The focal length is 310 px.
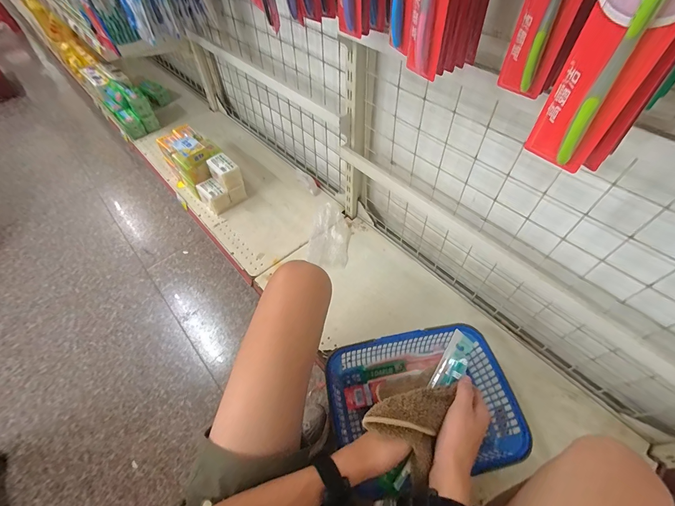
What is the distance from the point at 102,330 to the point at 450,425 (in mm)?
1085

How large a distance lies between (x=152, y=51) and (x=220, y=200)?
2.443ft

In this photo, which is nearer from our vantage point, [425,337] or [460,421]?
[460,421]

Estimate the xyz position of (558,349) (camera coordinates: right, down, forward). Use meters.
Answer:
(0.500, 0.218, 0.701)

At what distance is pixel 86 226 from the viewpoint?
1.247 metres

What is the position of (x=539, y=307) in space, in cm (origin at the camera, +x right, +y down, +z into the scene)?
(42.4, 11.4, 65.1)

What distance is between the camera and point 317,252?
0.916 m

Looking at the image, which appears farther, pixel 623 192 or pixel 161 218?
pixel 161 218

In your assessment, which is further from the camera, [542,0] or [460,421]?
[460,421]

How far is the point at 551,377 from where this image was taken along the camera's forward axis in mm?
720

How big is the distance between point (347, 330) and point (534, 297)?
0.417 m

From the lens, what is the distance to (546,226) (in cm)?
57.5

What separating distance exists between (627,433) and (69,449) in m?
1.308

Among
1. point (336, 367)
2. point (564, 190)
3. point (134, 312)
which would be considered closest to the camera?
point (564, 190)

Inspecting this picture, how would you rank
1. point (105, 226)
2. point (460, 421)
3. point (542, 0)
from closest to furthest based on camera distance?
point (542, 0) → point (460, 421) → point (105, 226)

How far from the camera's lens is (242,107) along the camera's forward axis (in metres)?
1.261

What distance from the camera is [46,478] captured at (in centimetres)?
75.9

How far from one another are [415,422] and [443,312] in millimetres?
492

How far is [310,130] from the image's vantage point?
99.5cm

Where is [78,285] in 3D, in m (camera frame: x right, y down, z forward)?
(-0.911, 0.115, 1.092)

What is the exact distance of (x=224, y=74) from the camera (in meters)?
1.207

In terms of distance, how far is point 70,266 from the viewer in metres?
1.124

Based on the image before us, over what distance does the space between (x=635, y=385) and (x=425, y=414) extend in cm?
51.5
